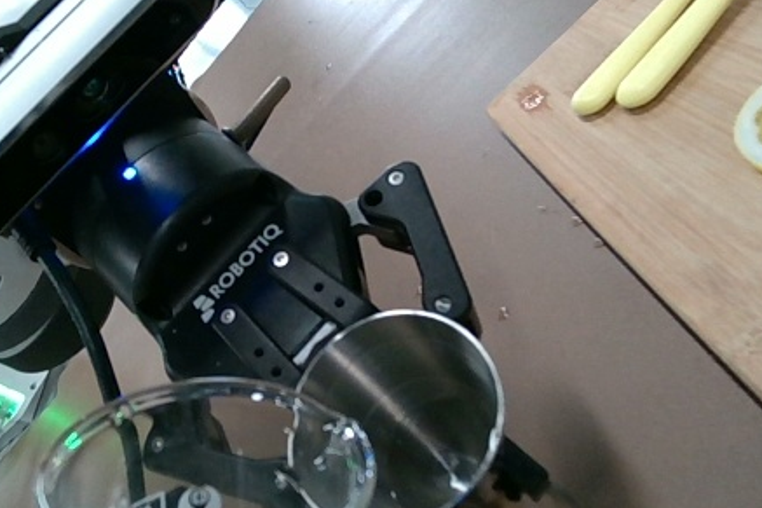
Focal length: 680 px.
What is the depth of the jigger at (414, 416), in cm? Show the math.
Actual size ≈ 4.9 cm
Opposite edges: (369, 316), (455, 507)
Size in the image = √((455 - 369)² + (507 - 316)²) = 209 px
Distance from the camera = focal length × actual size / size in the image = 680 × 4.9 / 209 = 15.9 cm
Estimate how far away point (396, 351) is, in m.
0.172
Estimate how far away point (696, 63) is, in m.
0.289
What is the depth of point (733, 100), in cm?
26.1
